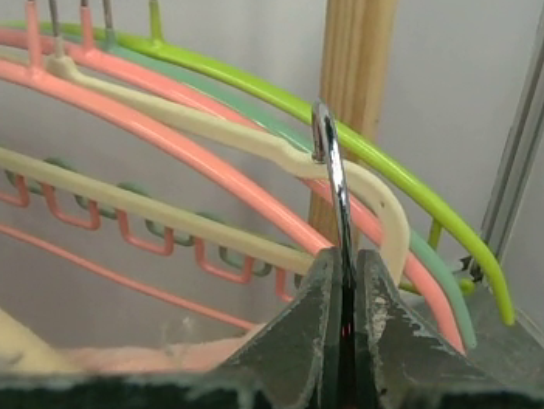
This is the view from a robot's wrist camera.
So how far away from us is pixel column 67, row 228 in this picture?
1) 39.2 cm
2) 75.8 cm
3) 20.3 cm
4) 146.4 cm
1
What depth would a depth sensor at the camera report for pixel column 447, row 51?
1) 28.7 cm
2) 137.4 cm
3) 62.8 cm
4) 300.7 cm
3
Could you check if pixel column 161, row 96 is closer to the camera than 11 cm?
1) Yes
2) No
2
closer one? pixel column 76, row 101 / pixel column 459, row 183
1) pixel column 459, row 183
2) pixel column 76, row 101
2
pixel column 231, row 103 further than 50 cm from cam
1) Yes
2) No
2
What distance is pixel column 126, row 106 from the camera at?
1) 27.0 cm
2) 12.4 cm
1
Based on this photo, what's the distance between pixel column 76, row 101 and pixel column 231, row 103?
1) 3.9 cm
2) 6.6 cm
2
